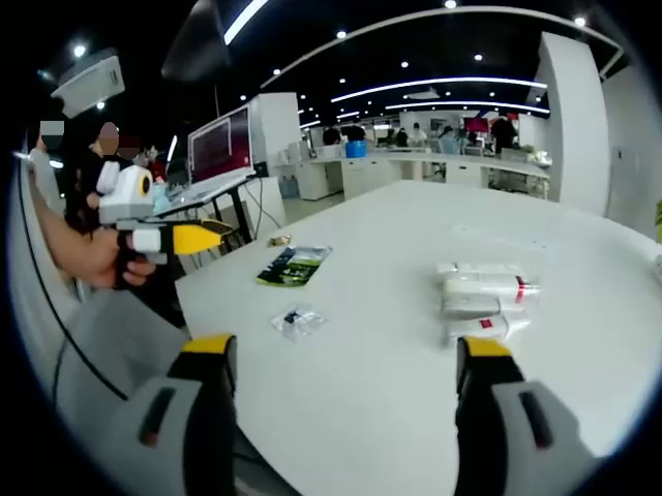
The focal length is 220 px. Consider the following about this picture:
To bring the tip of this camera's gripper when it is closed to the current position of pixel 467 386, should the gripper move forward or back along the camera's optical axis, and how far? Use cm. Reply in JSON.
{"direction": "back", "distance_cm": 6.5}

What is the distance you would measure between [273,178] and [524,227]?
6.904 ft

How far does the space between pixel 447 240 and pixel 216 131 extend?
0.829 m

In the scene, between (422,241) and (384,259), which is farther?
(422,241)

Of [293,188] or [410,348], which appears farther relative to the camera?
[293,188]

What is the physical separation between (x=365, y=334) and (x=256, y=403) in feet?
0.536

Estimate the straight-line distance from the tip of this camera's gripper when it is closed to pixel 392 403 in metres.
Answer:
0.120

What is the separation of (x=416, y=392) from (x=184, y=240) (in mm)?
278

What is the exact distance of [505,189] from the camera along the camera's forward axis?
7.680 feet

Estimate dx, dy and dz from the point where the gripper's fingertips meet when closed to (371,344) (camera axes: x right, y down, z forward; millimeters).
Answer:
(24, 71, 118)

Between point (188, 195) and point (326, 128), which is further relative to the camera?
point (326, 128)

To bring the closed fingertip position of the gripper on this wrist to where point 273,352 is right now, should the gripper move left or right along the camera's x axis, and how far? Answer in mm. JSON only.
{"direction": "left", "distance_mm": 102}

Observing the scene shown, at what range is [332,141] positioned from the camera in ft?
15.518

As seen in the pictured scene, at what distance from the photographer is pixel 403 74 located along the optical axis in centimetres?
353.4

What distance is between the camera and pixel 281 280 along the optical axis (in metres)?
0.398

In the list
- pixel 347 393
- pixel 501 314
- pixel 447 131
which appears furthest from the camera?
pixel 447 131

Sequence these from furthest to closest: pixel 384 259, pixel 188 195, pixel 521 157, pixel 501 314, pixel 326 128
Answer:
1. pixel 326 128
2. pixel 521 157
3. pixel 188 195
4. pixel 384 259
5. pixel 501 314

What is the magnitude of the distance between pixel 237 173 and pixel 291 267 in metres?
0.417

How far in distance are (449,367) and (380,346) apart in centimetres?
8.9

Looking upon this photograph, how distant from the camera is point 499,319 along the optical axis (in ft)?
0.667

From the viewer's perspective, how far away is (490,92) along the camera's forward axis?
134.12 inches

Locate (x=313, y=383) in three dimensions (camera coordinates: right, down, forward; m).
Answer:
(-0.033, 0.157, 0.202)

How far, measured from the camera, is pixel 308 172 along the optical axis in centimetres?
373.4

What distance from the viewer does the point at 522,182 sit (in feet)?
6.898

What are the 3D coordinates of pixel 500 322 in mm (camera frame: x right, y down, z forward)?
(188, 97, 199)

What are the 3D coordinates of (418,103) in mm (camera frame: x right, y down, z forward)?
(1962, -3652, 4616)

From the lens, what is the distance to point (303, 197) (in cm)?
410.2
